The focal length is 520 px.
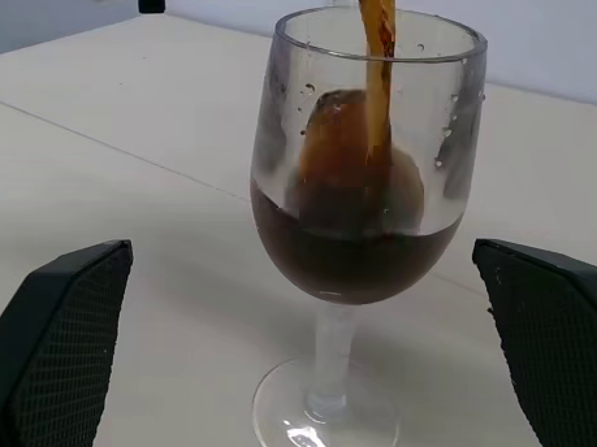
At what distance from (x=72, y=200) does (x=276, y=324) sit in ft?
0.61

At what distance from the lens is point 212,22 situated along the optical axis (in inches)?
29.32

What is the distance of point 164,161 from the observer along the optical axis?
417 millimetres

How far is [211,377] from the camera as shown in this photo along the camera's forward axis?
24.9 centimetres

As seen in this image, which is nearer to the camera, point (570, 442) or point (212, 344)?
point (570, 442)

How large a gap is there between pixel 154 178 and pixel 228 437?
0.755ft

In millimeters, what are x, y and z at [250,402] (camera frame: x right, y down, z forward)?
(-23, 84, 240)

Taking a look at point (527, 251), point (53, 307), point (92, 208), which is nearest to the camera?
point (53, 307)

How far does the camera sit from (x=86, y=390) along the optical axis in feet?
0.24

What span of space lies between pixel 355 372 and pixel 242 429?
64 millimetres

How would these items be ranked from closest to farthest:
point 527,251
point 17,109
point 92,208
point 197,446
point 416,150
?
1. point 527,251
2. point 416,150
3. point 197,446
4. point 92,208
5. point 17,109

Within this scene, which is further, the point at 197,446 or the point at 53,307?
the point at 197,446

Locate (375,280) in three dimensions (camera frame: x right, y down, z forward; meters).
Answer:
(0.024, 0.018, 0.163)

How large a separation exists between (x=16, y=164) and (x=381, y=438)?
34.4 centimetres

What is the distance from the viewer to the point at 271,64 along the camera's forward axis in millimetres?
154

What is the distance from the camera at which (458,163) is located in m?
0.16

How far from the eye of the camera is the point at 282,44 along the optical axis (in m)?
0.14

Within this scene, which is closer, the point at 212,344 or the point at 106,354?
the point at 106,354

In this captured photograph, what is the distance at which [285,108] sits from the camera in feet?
0.50

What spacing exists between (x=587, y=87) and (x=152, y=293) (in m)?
0.52

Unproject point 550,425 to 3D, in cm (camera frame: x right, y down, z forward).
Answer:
(3.8, 3.1, 8.2)

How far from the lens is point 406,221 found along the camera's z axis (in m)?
0.16

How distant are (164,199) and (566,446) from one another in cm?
32.8
